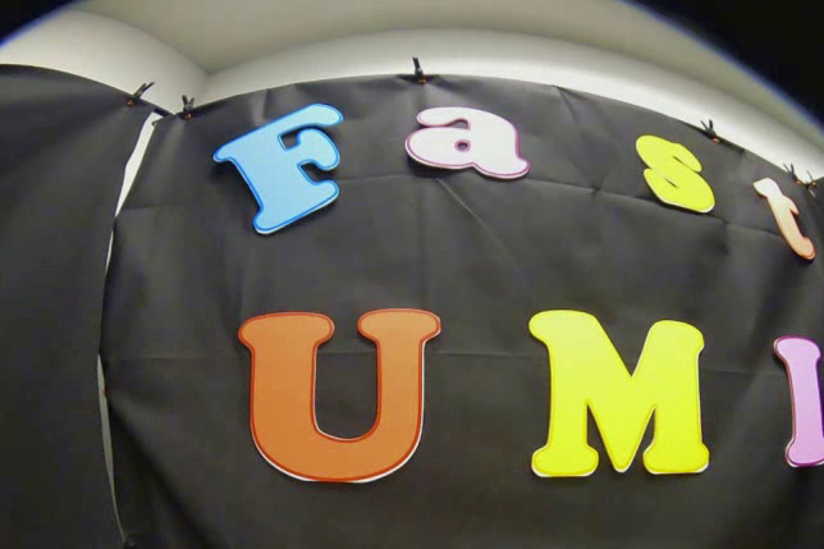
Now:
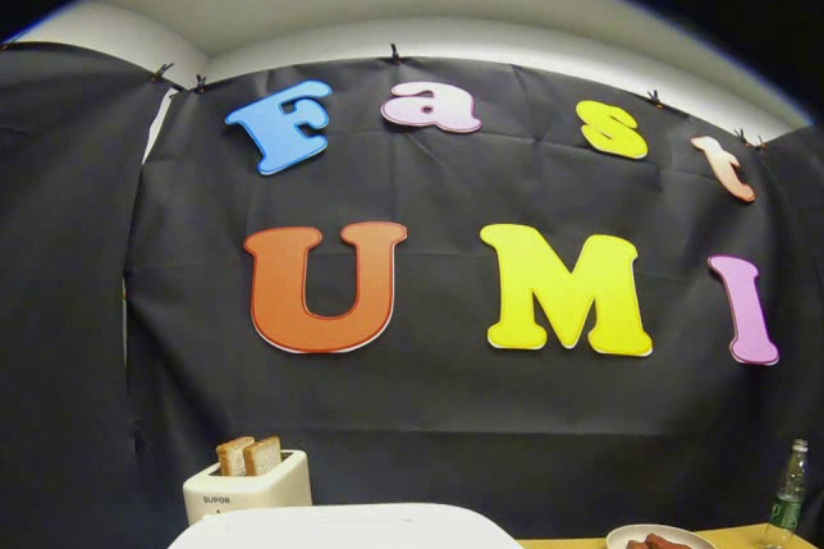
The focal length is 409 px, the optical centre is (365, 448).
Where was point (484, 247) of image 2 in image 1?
[533, 344]
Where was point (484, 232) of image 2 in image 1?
[533, 322]
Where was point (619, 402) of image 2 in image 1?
[667, 526]
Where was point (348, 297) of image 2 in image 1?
[368, 413]
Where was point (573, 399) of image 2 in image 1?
[617, 528]
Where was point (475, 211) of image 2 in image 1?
[522, 292]
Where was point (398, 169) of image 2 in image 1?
[428, 231]
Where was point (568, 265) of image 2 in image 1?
[629, 364]
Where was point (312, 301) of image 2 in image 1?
[324, 416]
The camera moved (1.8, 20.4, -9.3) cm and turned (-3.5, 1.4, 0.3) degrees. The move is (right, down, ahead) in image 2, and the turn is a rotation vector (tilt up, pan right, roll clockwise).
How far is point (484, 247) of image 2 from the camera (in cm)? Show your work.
In image 1: (533, 344)
Lens distortion: too large to triangulate
Estimated depth: about 63.3 cm
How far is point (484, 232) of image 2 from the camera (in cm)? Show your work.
In image 1: (533, 322)
Lens distortion: too large to triangulate
Estimated depth: about 62.7 cm
